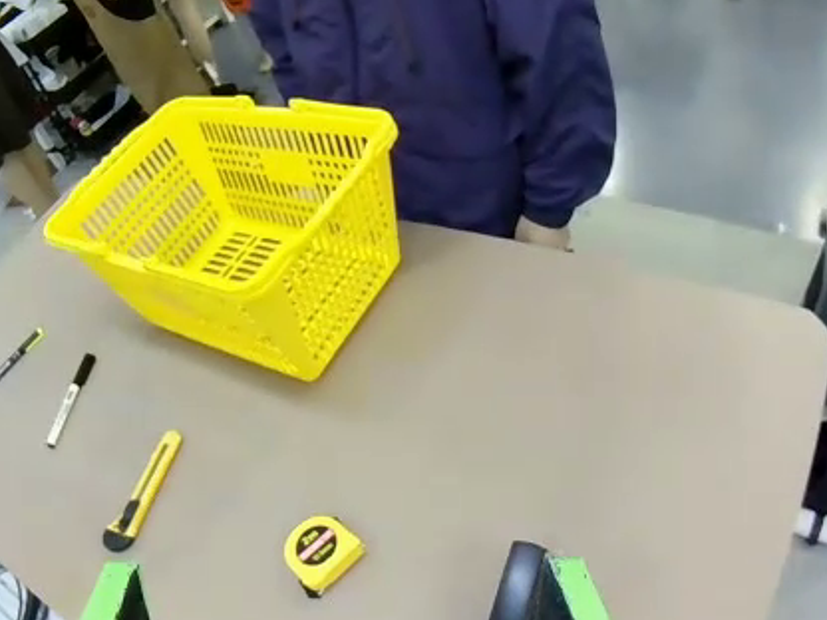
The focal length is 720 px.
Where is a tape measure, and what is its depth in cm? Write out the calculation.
Position in the image: (323, 547)
Endpoints: (296, 574), (344, 526)
Size in the image = √((344 − 296)² + (574 − 526)²) = 68 px
Physical size ≈ 5.9 cm
Depth = focal length × physical size / size in the image = 720 × 5.9 / 68 = 62.5 cm
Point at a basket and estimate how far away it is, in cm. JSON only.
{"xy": [239, 219], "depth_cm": 95.4}
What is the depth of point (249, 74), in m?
3.186
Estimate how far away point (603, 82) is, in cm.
84.2
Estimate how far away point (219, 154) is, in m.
0.885
